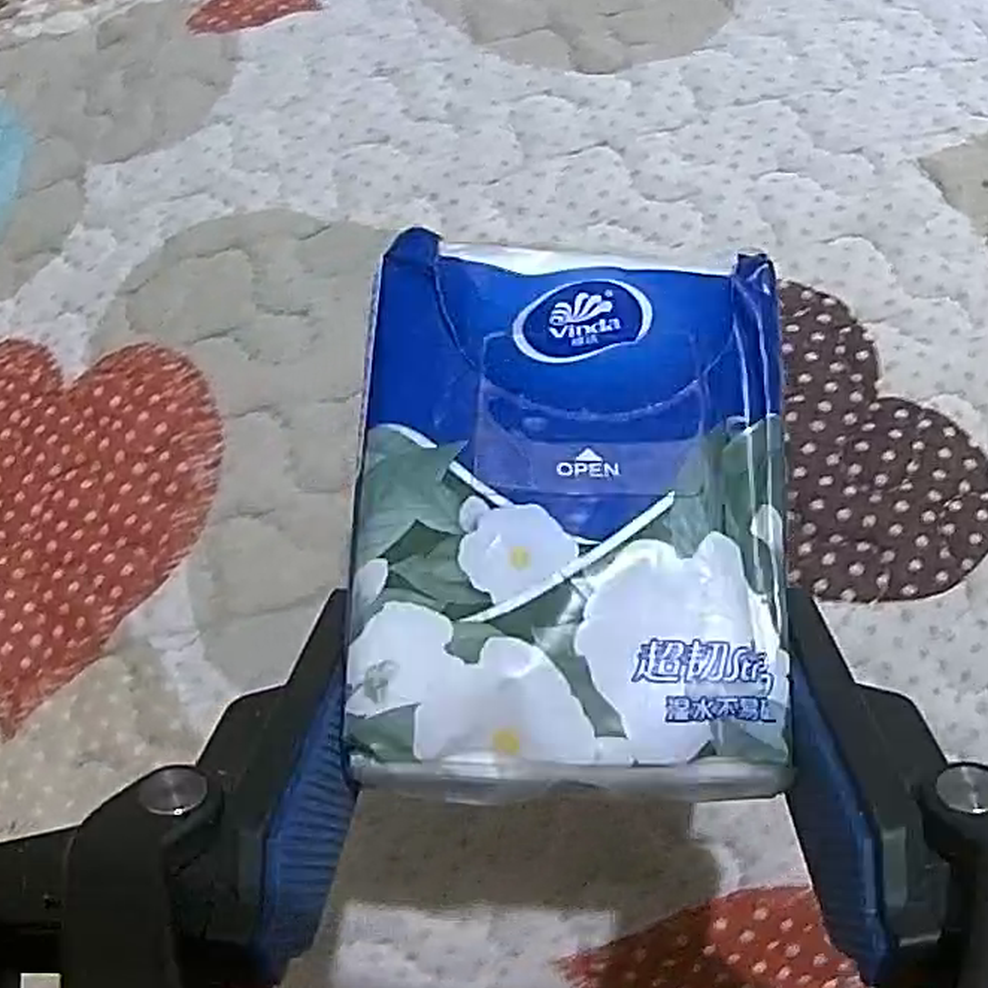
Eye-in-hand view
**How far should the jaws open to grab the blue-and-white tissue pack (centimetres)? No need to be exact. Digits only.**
5

